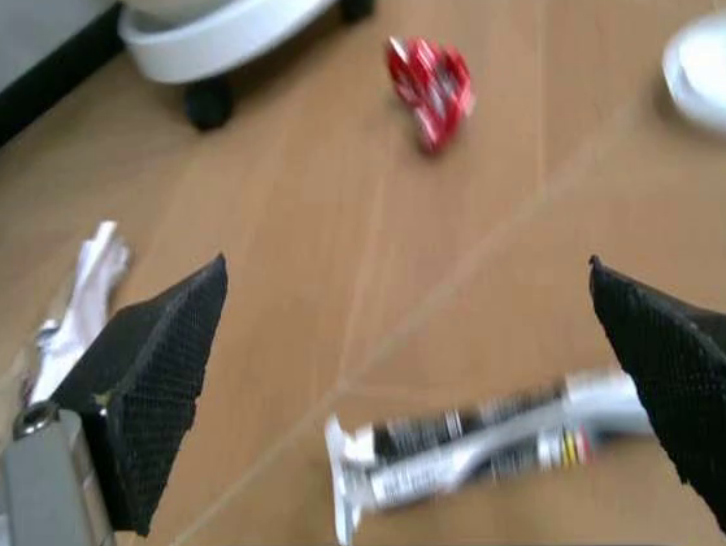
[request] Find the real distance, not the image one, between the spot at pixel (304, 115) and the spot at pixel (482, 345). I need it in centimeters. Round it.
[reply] 32 centimeters.
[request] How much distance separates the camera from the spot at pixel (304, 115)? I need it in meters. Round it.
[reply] 0.51 meters.
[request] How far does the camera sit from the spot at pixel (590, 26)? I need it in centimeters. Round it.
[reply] 41 centimeters.
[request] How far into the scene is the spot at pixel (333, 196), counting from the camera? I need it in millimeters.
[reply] 425 millimeters.
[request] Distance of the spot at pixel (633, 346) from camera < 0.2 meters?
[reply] Yes.
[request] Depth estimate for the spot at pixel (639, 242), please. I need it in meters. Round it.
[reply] 0.29 meters.
